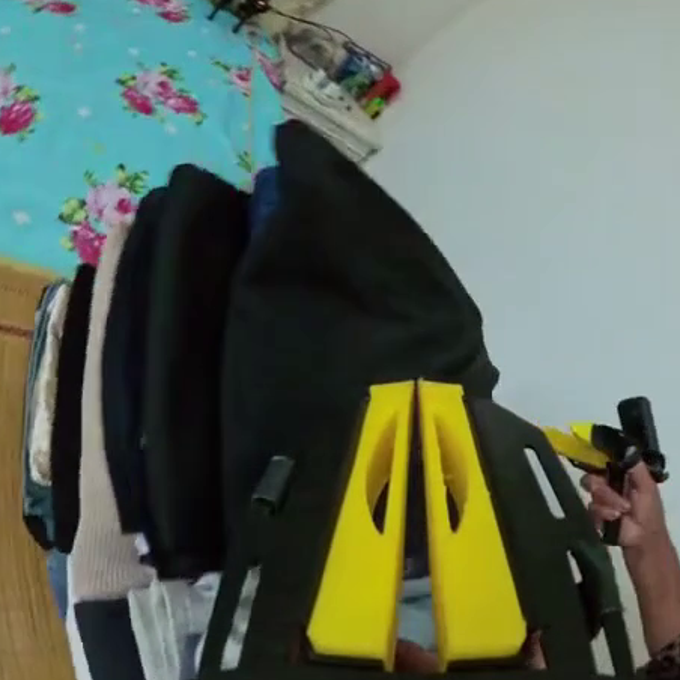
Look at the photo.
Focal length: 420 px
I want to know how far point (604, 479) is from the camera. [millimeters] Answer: ~316 mm
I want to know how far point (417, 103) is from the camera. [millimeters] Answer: ~1644 mm
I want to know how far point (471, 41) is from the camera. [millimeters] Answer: ~1488 mm
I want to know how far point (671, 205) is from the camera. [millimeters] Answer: ~881 mm
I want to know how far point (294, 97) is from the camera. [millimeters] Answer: ~1425 mm
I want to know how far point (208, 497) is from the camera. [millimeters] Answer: ~195 mm
